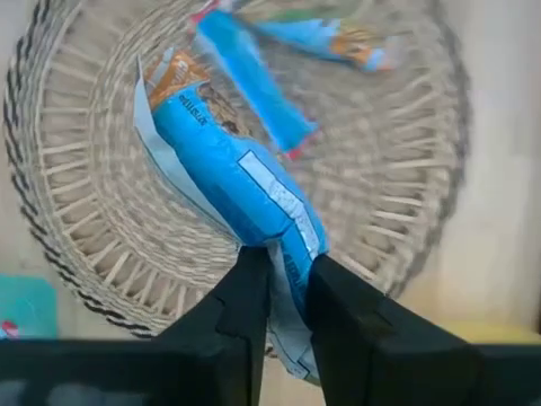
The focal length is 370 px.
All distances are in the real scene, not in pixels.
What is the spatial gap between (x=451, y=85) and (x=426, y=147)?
5.2 cm

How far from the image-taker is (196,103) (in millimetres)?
95

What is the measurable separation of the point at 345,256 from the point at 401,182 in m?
0.079

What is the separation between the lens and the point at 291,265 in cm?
9.2

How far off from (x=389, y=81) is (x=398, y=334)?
0.273 metres

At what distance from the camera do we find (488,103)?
12.14 inches

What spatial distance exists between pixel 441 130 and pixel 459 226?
8.8 cm

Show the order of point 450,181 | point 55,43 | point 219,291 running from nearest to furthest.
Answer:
point 219,291 → point 55,43 → point 450,181

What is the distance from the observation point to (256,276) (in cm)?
8.0

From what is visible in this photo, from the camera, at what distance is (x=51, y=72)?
0.269 m

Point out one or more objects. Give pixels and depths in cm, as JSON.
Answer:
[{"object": "blue bar", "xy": [228, 175], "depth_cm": 9.2}]

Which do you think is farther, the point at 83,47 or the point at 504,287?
the point at 504,287

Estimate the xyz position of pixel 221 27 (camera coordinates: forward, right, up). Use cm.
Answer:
(26.9, -3.7, 13.2)

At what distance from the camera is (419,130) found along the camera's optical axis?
0.995ft

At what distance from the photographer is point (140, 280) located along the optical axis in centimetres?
30.5

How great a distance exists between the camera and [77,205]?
28.9 centimetres

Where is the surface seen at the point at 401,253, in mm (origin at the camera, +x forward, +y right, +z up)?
(321, 113, -43)

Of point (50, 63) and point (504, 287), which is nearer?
point (50, 63)
